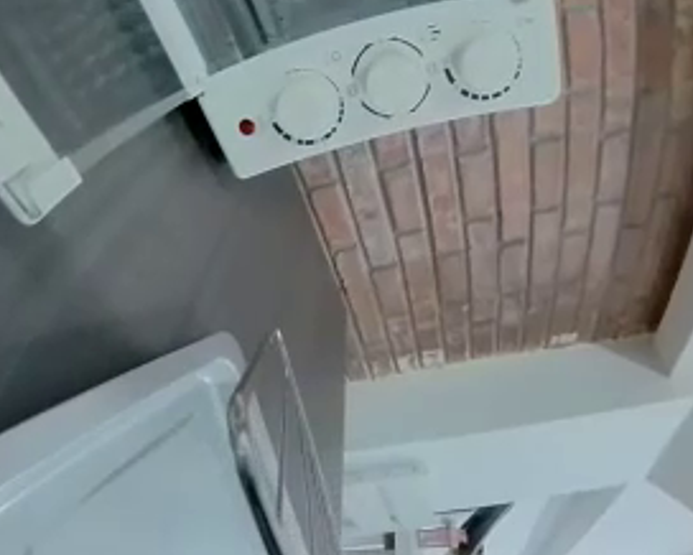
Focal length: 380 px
Find the distance between point (98, 164) and the camera. Roughly is fine.
189 mm
the depth at the tray at (75, 535)? Roughly is fine.
105 mm
Guess how far point (521, 72) is from the lens. Roughly is fine.
260 mm
Please determine how far apart point (115, 362) and the tray at (75, 535) are. Roughly is fine.
82 mm
depth from camera for point (31, 456)
Roughly is fine.
90 mm
